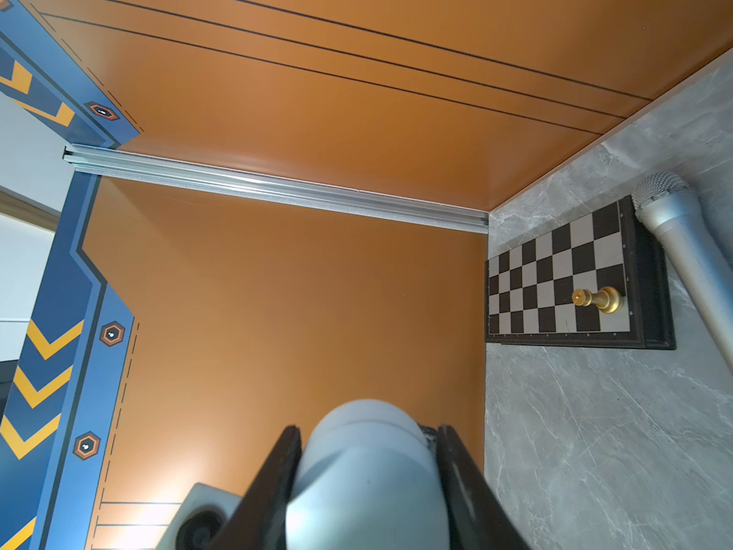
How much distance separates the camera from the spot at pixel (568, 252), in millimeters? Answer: 424 millimeters or so.
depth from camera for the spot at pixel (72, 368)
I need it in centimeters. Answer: Looks like 62.0 centimeters.
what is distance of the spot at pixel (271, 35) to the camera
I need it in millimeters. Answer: Close to 356 millimeters.
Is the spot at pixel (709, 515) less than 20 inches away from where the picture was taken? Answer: Yep.
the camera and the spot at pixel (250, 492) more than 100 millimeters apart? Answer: Nope.
